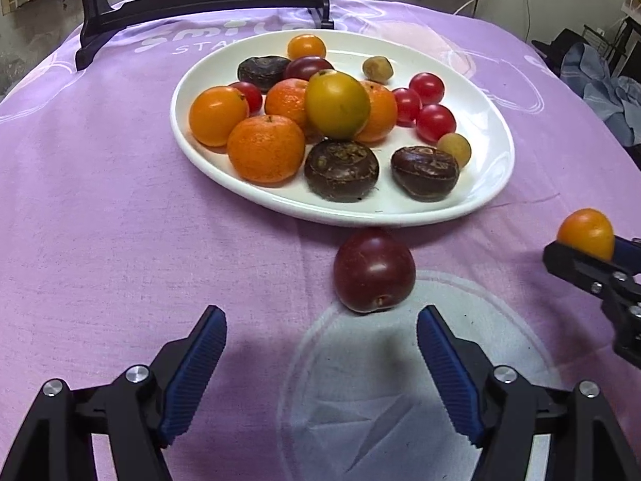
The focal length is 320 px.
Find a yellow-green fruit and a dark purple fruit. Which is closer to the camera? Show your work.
Yellow-green fruit: at (338, 106), depth: about 16.3 cm
Dark purple fruit: at (375, 273), depth: about 13.3 cm
Comparison: 13.3 < 16.3
Closer: dark purple fruit
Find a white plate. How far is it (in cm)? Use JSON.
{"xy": [487, 173], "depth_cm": 19.5}
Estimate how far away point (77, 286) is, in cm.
13.8
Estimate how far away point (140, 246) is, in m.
0.16
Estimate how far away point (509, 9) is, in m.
0.85
